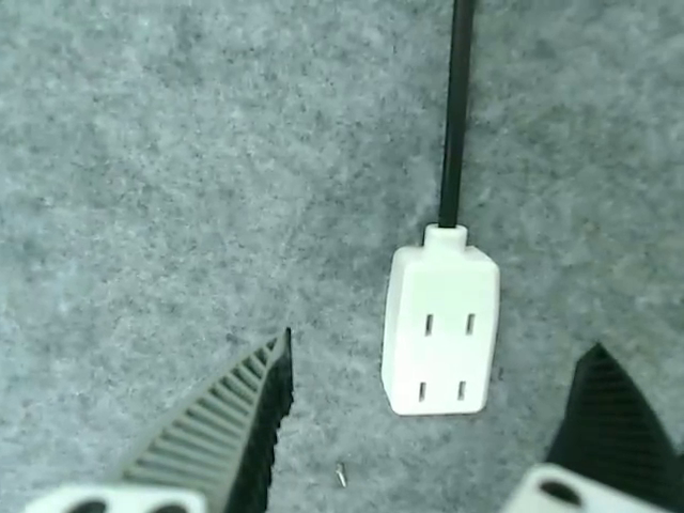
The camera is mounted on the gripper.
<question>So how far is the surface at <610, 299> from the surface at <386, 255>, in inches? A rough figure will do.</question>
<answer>3</answer>
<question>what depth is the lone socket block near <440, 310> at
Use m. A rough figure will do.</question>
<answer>0.14</answer>
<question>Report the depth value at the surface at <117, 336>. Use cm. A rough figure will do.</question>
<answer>16</answer>
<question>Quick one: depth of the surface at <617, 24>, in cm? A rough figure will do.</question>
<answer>14</answer>
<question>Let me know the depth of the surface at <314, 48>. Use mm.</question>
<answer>134</answer>
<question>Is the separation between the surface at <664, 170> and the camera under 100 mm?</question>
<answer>no</answer>
